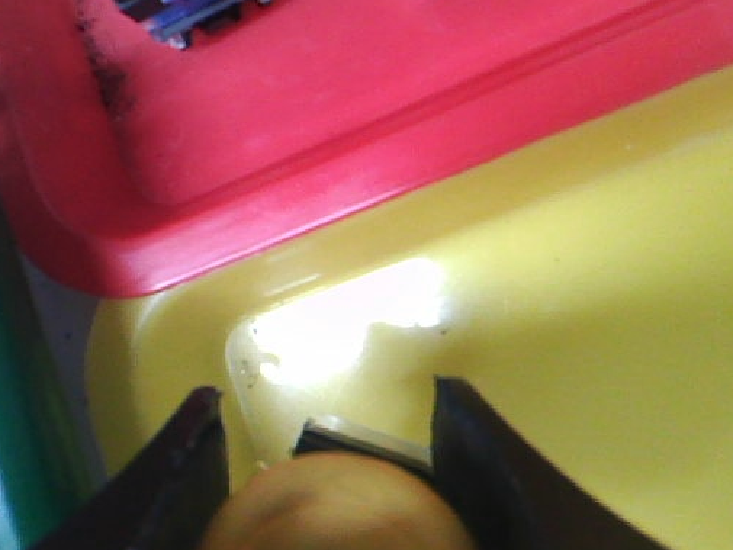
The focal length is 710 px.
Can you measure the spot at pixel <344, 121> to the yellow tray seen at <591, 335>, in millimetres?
Roughly 83mm in a straight line.
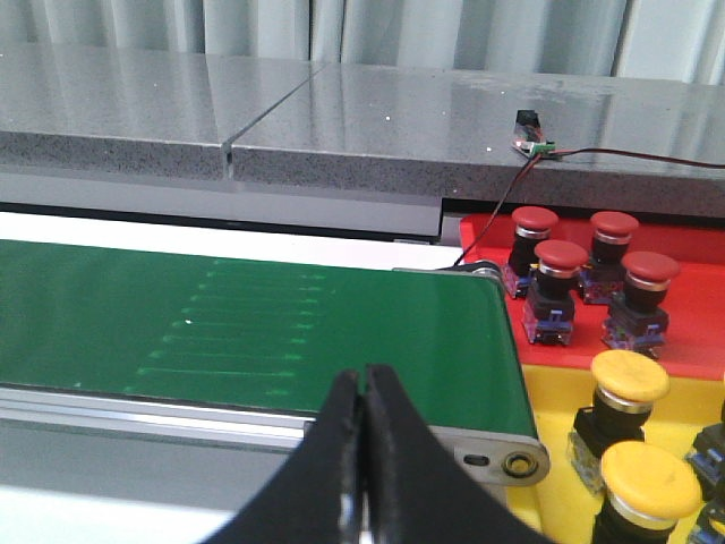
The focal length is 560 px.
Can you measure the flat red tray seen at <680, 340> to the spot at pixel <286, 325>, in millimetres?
Roughly 320mm in a straight line.
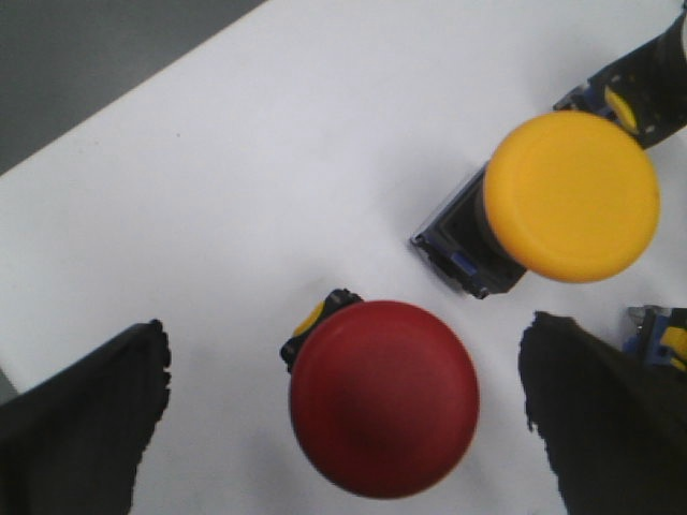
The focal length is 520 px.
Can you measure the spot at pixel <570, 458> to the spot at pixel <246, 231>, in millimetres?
Roughly 122mm in a straight line.
